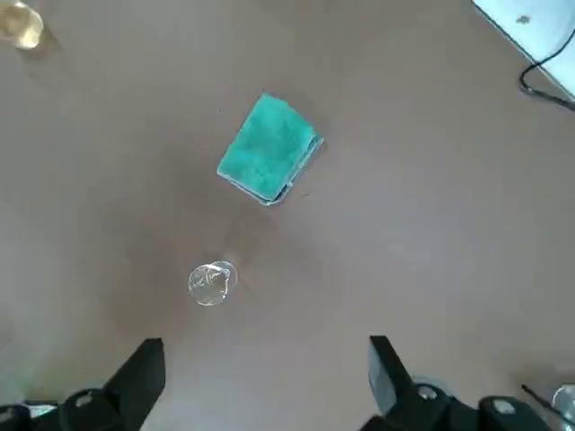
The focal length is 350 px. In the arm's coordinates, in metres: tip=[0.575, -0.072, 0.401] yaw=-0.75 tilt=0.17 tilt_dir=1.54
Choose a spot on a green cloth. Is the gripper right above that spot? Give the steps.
Green cloth: pixel (274, 144)
Where the gripper would land: (313, 254)
Error right in the image ≈ -0.058 m
Error up in the image ≈ 0.173 m
Image right, in the arm's axes = (cos(yaw), sin(yaw)) = (cos(-0.75), sin(-0.75)) = (0.732, -0.682)
Image up, in the arm's axes = (-sin(yaw), cos(yaw)) = (0.682, 0.732)
Move = error right × image right + error up × image up = -0.058 × (0.732, -0.682) + 0.173 × (0.682, 0.732) = (0.076, 0.166) m
New position = tip + move = (0.575, -0.072) + (0.076, 0.166) = (0.651, 0.094) m
Distance to move = √(0.076² + 0.166²) = 0.183 m
Lined up (within 0.02 m)? 0.183 ≥ 0.02, so no
